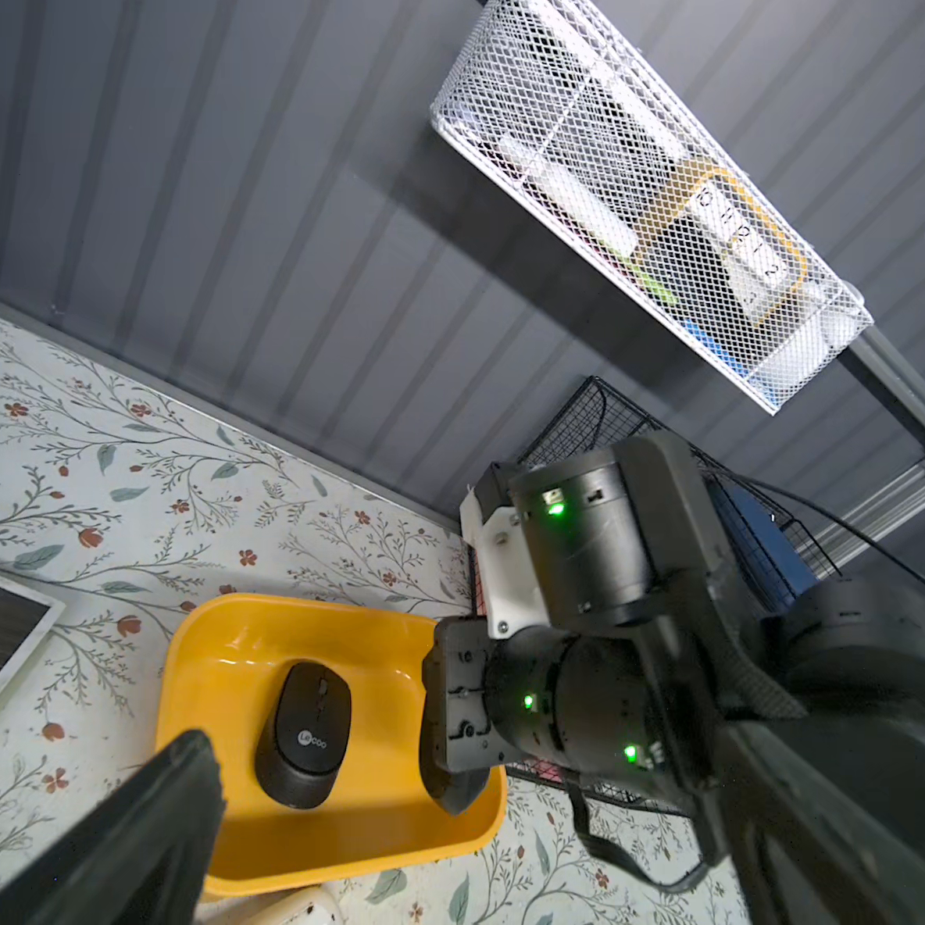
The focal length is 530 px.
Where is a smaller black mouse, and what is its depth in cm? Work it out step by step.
Location: (305, 734)
Endpoints: (267, 721), (345, 750)
Span in pixels = sqrt((345 - 267)^2 + (750 - 721)^2) = 83 px
Physical span: about 5.7 cm
Depth = focal length * physical span / span in pixels = 530 * 5.7 / 83 = 36.4 cm
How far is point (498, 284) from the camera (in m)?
0.54
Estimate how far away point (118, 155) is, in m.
0.45
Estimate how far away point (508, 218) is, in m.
0.50
